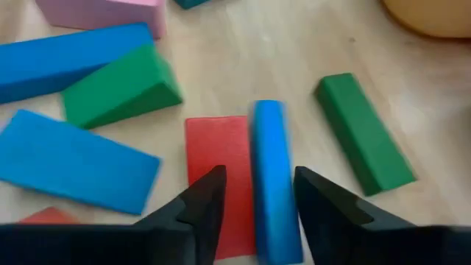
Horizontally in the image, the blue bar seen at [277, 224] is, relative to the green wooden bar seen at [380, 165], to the left.
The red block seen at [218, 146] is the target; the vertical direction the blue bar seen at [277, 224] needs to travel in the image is up.
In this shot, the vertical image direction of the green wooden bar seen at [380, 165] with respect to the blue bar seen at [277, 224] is up.
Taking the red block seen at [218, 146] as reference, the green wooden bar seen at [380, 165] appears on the right side in the photo.
